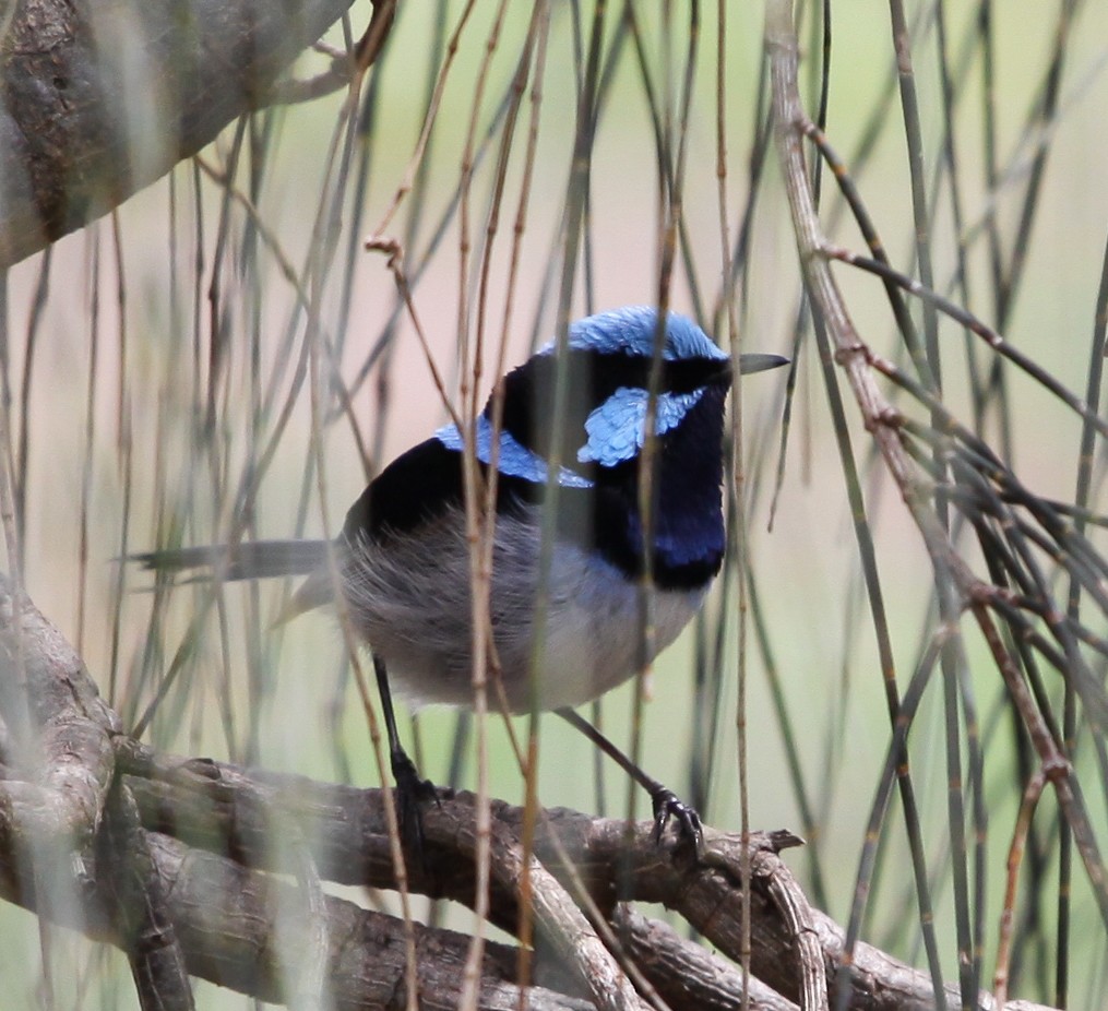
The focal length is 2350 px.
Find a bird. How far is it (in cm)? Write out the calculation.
Location: (535, 501)
Opposite edges: (371, 656), (774, 355)
Size in pixels = √((774 − 371)² + (656 − 355)²) = 503 px
Actual size ≈ 6.8 cm
Distance from the camera = focal length × actual size / size in pixels = 2350 × 6.8 / 503 = 31.8 cm
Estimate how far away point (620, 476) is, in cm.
31.0
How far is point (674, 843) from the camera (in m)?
0.289
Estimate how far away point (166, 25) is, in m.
0.240
